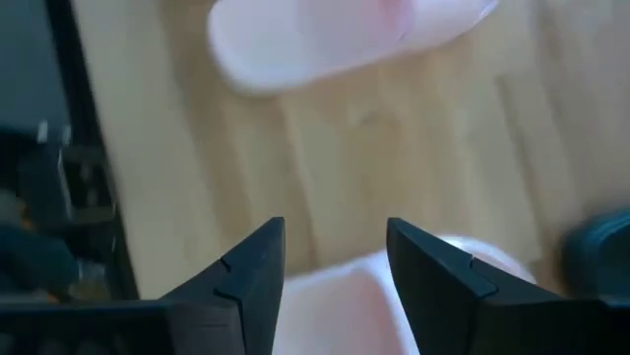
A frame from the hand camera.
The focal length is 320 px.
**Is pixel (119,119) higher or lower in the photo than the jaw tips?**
Higher.

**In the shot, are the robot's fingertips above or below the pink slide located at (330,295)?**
Above.

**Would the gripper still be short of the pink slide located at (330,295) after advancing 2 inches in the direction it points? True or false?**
True.

